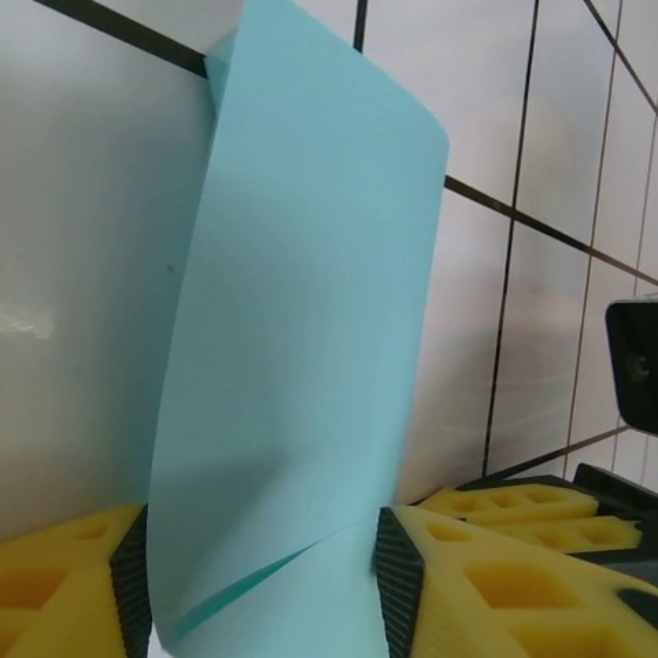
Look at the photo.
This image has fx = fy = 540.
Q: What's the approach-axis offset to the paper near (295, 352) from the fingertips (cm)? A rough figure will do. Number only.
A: 3
